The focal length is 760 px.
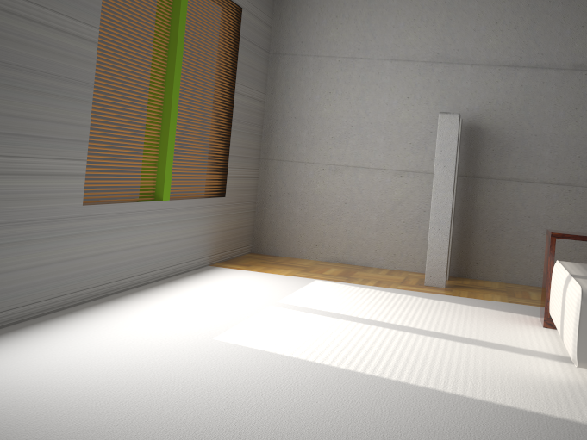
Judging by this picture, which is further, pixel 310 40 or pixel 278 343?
pixel 310 40

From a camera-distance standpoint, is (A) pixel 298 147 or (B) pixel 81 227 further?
(A) pixel 298 147

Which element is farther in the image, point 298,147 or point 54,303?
point 298,147

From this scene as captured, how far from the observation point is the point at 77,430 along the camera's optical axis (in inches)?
115

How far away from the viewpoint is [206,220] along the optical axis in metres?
7.29

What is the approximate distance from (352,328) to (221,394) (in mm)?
1808

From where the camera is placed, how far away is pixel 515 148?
26.4 ft

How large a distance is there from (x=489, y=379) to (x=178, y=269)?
3341 mm

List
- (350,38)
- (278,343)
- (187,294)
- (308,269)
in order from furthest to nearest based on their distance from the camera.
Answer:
(350,38) > (308,269) > (187,294) > (278,343)

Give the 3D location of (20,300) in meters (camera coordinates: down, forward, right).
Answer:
(0.46, 4.49, -1.58)

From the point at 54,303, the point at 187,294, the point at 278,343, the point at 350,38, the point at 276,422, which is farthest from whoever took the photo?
the point at 350,38

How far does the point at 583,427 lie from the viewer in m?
3.47

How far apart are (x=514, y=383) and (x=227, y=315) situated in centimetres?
197

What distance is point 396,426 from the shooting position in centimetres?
327

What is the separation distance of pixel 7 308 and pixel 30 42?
4.94 feet

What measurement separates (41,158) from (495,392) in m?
2.85

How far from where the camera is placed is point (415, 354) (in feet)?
15.0

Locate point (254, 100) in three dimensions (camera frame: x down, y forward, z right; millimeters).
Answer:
(-1320, 8323, -427)

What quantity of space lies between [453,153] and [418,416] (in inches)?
167

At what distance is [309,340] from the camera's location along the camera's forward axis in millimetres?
4701

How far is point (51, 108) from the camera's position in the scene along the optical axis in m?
4.53

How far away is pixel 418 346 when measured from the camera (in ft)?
15.7

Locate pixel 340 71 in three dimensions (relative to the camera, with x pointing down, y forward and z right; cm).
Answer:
(-168, 848, 53)
